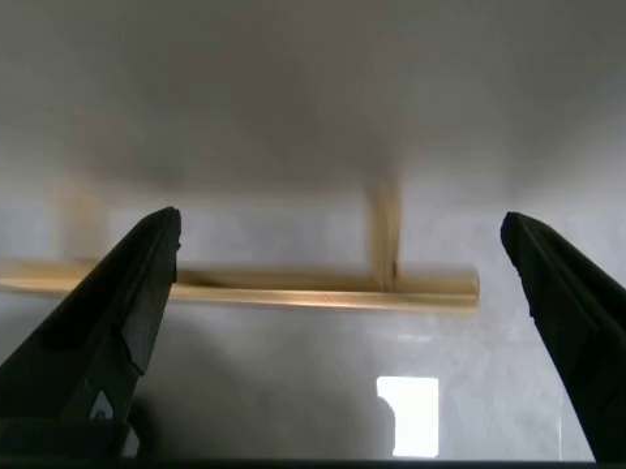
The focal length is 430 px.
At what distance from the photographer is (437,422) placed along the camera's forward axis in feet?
1.82

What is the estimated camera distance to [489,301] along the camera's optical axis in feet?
1.79

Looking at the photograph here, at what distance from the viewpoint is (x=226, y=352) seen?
1.923 ft

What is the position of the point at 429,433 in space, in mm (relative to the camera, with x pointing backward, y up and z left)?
(-555, -258, -151)

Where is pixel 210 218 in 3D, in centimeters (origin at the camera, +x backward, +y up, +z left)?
(-57.8, 2.2, 13.9)

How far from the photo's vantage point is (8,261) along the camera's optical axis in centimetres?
61.5

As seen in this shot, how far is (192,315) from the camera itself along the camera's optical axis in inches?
23.19

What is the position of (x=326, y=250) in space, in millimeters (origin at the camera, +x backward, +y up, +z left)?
(-568, -21, -17)

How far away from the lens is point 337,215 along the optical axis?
1.840ft

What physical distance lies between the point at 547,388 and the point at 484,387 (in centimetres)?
7.7

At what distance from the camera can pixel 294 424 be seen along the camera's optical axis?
1.903ft

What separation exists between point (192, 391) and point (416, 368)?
308mm

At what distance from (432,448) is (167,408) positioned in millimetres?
362

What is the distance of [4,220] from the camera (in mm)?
615

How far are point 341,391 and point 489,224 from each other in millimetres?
291

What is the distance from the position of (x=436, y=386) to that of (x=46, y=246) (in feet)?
1.89

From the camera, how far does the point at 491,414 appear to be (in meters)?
0.55

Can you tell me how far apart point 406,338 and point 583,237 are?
251mm
